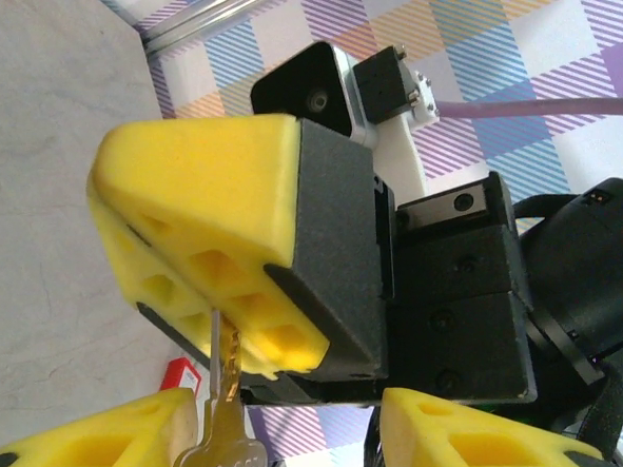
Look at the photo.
the key near (x=219, y=466) alignment move from the tool axis - 1.4 centimetres left / 0.2 centimetres down
